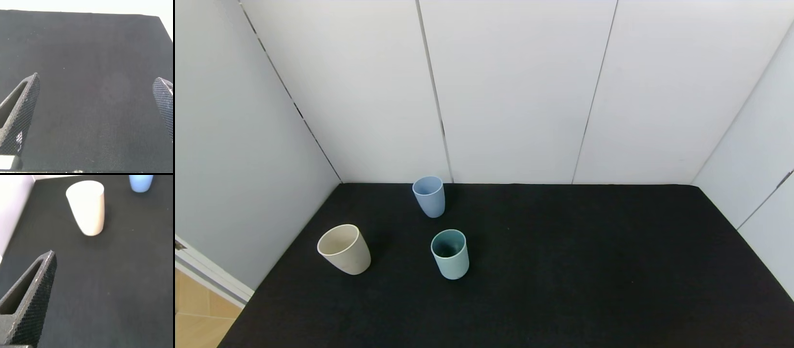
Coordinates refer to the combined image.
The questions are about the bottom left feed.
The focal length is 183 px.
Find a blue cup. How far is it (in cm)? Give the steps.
Pixel: (141, 177)
Edges: (129, 178), (152, 178)
Size in pixels = 152 − 129 = 23 px
Real size ≈ 6.3 cm
Depth = focal length × real size ÷ size in pixels = 183 × 6.3 ÷ 23 = 50.1 cm
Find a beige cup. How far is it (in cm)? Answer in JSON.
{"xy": [86, 207], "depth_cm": 36.8}
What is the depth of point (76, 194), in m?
0.394
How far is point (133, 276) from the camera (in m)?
0.358
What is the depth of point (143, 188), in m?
0.527
